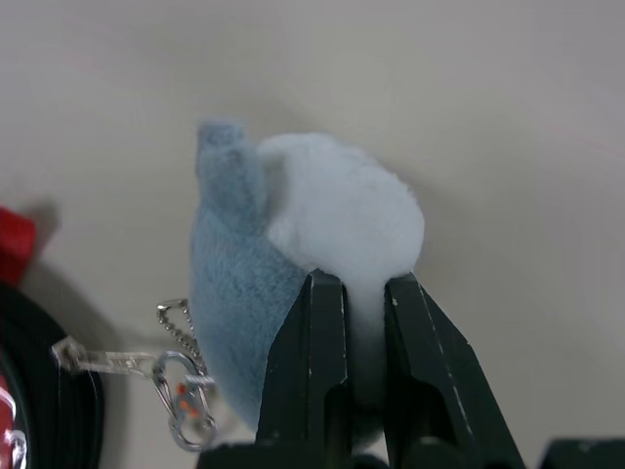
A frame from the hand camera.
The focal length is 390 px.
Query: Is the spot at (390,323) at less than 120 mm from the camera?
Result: Yes
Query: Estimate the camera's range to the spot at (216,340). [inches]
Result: 3.7 in
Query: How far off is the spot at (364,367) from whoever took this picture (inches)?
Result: 3.0 in
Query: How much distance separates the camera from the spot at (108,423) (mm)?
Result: 146 mm
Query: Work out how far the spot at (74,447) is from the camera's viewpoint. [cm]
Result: 13.3 cm
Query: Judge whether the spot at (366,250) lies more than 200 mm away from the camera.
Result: No
